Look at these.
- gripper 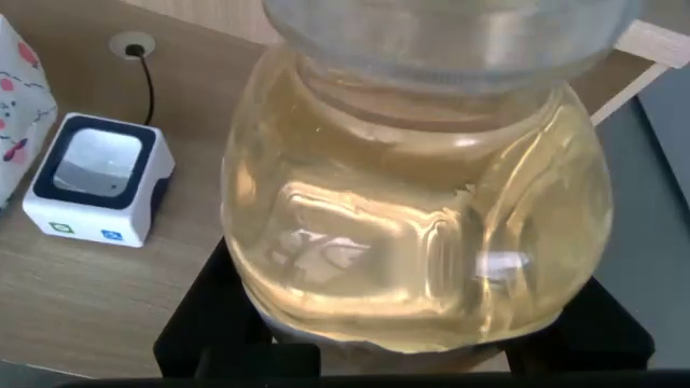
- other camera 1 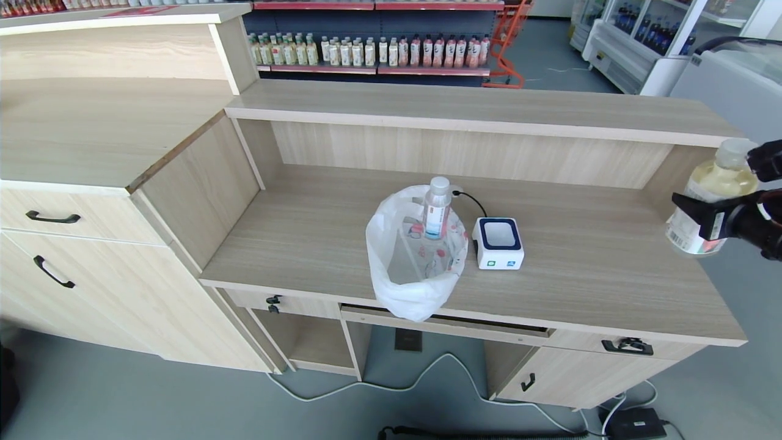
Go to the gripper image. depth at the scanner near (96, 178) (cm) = 33.8
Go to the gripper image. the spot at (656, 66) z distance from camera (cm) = 32.8
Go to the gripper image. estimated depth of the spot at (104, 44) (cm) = 50.5
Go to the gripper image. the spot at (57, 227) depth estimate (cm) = 34.1
